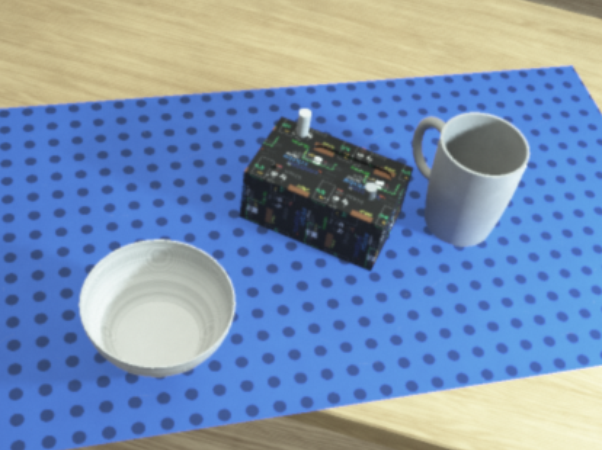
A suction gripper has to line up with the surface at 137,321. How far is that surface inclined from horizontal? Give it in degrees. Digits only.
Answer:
0
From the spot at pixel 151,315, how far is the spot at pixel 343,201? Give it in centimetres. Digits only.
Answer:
19.2
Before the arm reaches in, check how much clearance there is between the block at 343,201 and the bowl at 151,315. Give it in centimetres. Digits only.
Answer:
9.2
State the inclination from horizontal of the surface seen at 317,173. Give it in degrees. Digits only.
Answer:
0
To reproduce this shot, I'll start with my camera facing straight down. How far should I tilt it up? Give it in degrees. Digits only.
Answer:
40
